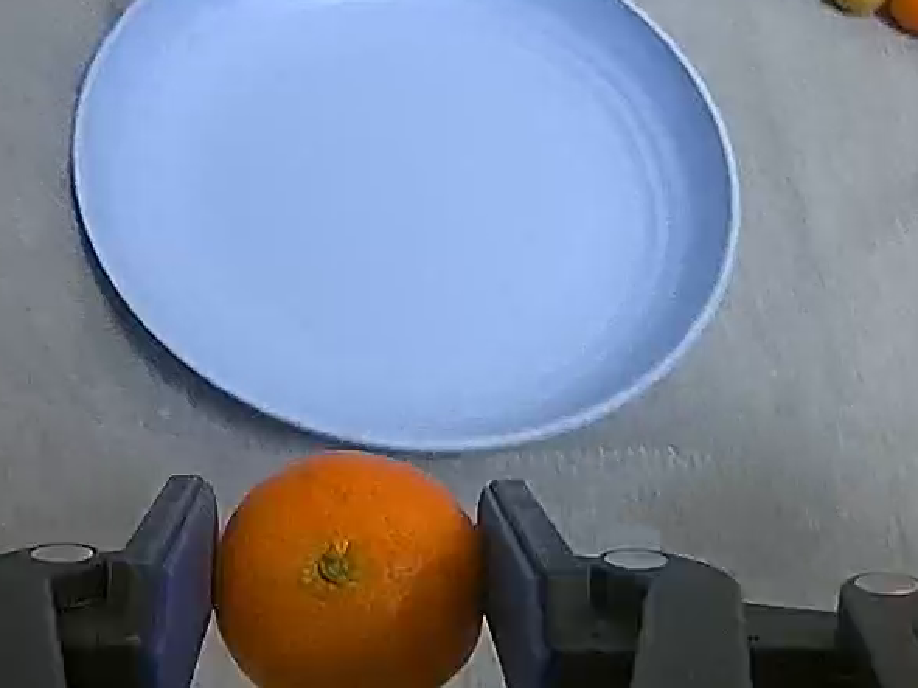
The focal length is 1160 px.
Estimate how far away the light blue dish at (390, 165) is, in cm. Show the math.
Actual span ≈ 19.6 cm
Opposite edges: (77, 116), (733, 247)
Apparent span = √((733 - 77)² + (247 - 116)²) = 669 px
Distance = focal length · actual span / apparent span = 1160 · 19.6 / 669 = 34.0 cm
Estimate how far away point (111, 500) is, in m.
0.275
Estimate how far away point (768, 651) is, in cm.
9.4
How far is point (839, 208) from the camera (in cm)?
36.6
